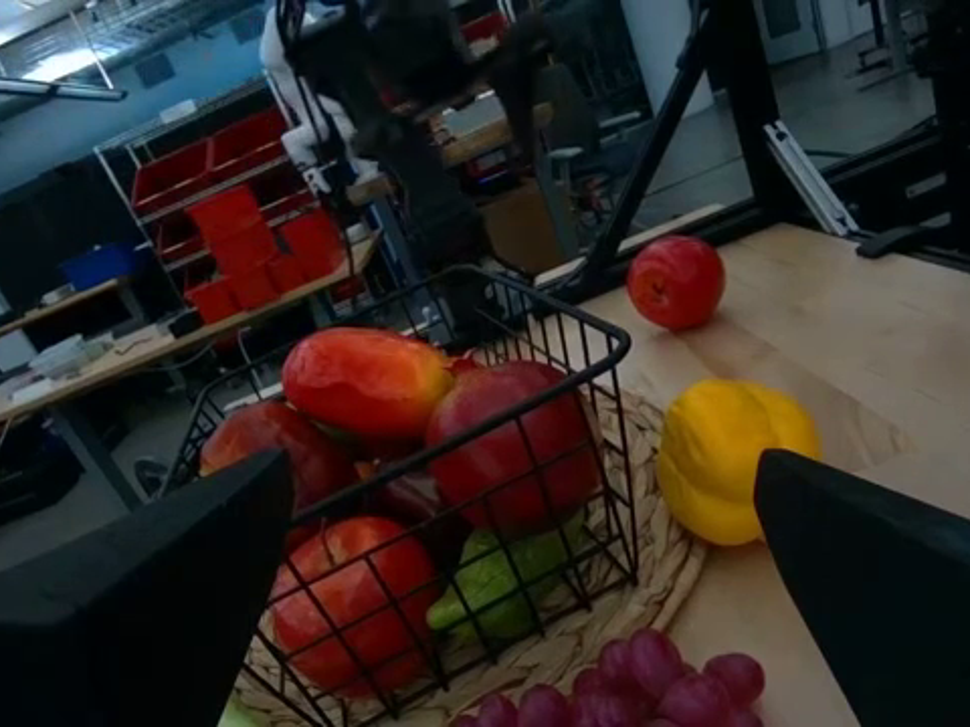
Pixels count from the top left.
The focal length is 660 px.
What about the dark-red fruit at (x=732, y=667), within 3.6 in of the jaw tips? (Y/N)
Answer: N
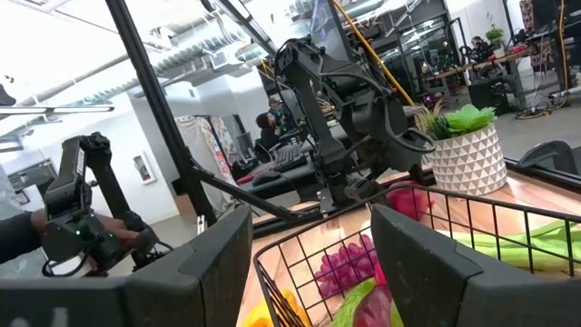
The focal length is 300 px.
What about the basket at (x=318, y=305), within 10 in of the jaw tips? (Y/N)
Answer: N
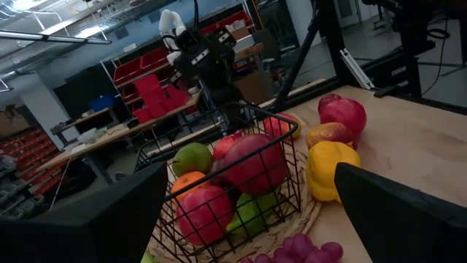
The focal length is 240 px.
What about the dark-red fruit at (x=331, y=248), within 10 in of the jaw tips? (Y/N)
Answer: Y
